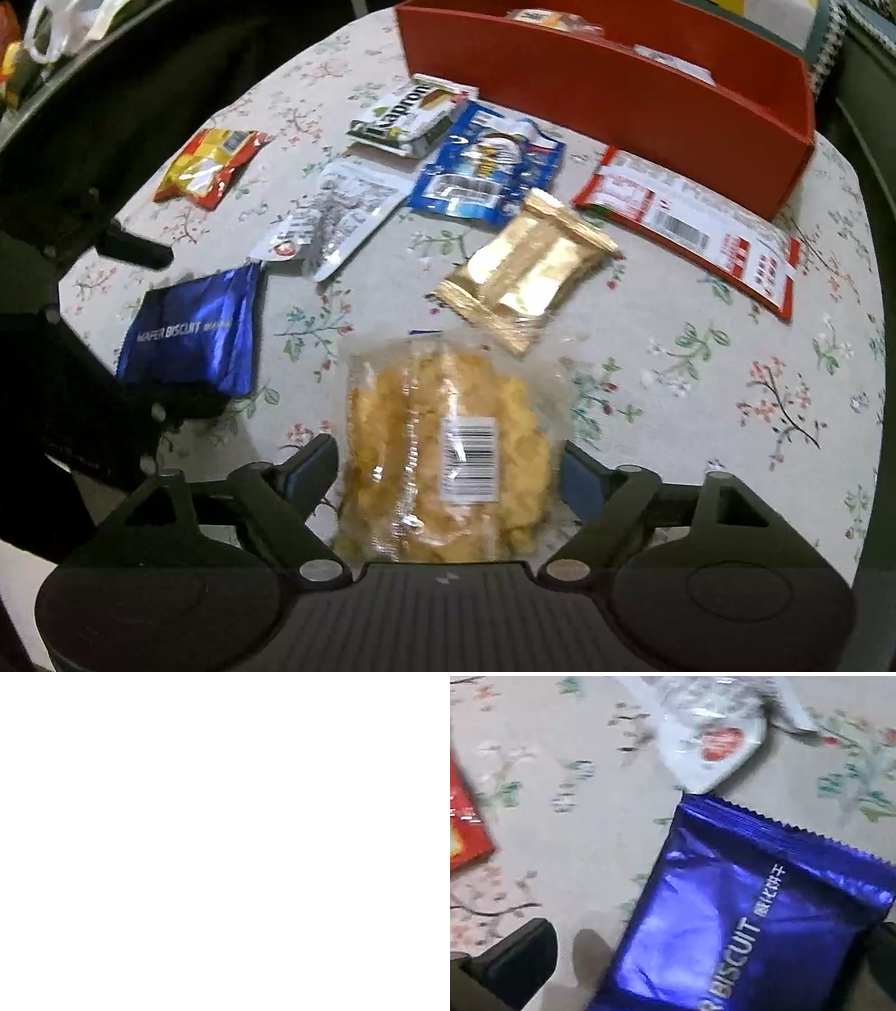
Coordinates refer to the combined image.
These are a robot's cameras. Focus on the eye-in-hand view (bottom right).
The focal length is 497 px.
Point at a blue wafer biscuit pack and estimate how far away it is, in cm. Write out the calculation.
Position in the image: (740, 935)
Edge pixels: (631, 914), (838, 1010)
Apparent size = √((838 − 631)² + (1010 − 914)²) = 228 px
Actual size ≈ 6.9 cm
Depth = focal length × actual size / apparent size = 497 × 6.9 / 228 = 15.0 cm
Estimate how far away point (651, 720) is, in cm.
18.9
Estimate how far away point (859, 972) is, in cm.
14.6
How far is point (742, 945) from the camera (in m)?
0.140
